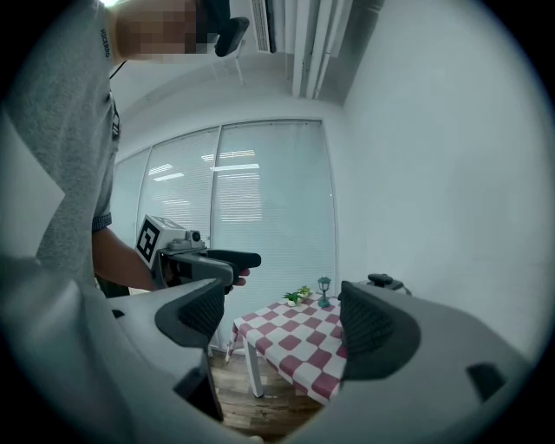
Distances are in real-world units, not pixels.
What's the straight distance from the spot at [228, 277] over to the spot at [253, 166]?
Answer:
Approx. 1141 mm
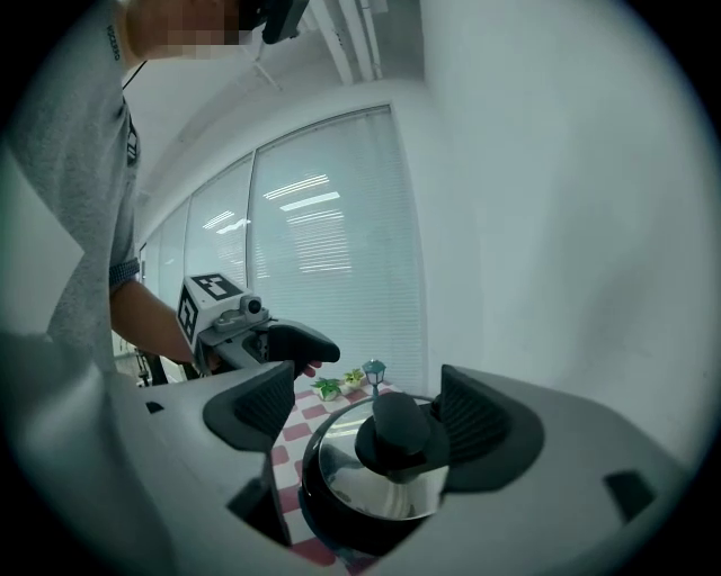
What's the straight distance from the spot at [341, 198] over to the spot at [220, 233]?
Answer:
Approx. 1055 mm
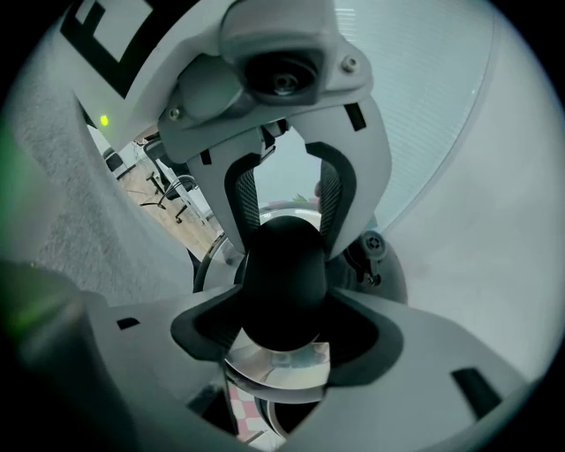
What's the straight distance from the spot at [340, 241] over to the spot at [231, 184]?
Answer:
Approx. 95 mm
